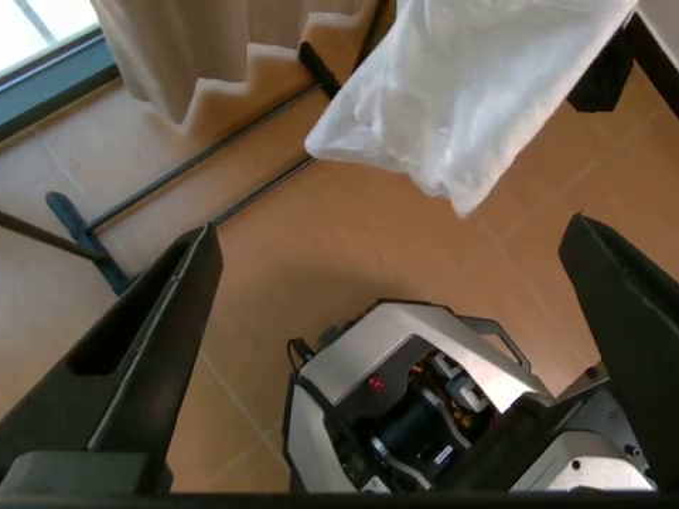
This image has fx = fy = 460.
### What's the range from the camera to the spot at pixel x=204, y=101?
About 1.25 meters

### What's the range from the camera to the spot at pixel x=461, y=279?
About 1.29 meters

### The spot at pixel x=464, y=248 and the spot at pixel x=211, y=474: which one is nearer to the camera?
The spot at pixel x=211, y=474

